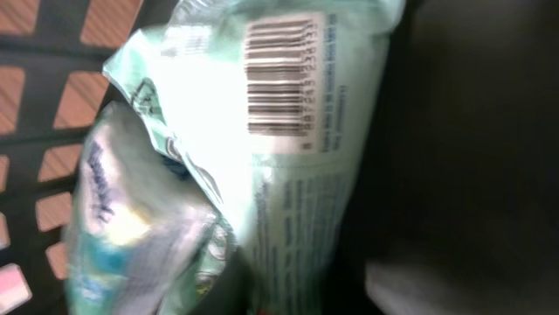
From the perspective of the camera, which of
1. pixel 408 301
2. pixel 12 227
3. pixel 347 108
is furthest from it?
pixel 12 227

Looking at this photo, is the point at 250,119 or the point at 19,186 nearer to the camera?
the point at 250,119

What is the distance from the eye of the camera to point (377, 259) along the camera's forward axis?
0.299 feet

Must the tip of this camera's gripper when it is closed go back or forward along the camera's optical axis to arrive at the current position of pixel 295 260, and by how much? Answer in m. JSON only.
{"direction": "back", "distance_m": 0.025}

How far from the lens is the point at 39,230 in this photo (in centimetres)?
12.3

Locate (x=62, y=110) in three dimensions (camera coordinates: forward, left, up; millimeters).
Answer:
(92, 72, 16)

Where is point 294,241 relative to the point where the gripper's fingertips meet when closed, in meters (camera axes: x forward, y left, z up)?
(-0.026, -0.004, 0.013)

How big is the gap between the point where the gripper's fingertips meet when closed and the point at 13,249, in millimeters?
113

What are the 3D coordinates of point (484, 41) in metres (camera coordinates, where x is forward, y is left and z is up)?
(0.066, -0.047, 0.027)

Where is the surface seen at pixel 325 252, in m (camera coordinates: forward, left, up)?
(0.073, -0.011, -0.024)

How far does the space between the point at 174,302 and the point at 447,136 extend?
10.1 cm

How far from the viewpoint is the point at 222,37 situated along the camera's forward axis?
0.065 m

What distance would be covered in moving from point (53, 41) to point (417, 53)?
9.4cm

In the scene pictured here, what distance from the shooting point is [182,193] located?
0.299 feet

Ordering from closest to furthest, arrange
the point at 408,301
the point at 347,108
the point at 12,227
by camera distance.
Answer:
1. the point at 347,108
2. the point at 408,301
3. the point at 12,227

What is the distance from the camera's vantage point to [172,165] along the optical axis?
94mm

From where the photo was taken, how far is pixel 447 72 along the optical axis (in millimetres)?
70

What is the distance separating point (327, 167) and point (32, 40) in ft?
0.260

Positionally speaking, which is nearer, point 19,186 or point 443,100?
point 443,100

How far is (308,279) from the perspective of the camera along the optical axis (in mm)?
72

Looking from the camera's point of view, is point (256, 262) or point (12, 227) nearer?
point (256, 262)

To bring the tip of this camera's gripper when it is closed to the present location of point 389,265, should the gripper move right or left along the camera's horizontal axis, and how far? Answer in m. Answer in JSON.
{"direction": "right", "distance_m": 0.035}

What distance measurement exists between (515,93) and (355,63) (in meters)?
0.040

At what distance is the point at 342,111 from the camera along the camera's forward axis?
0.063m

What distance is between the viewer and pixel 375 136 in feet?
0.268

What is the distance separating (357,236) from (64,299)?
0.138 meters
